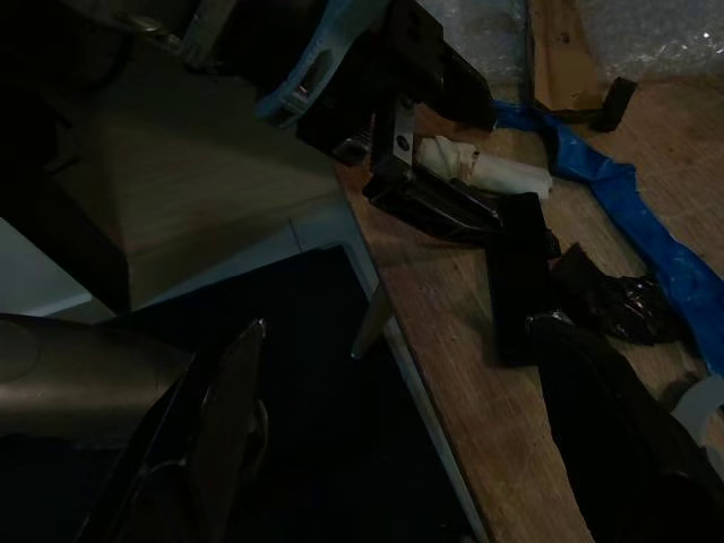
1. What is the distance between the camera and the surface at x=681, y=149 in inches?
10.7 inches.
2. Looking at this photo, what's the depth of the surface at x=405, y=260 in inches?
9.2 inches.
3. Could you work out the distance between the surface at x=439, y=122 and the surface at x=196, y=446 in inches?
10.2 inches.
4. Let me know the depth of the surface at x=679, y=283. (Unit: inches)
8.4 inches.
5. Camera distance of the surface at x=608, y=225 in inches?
9.5 inches.
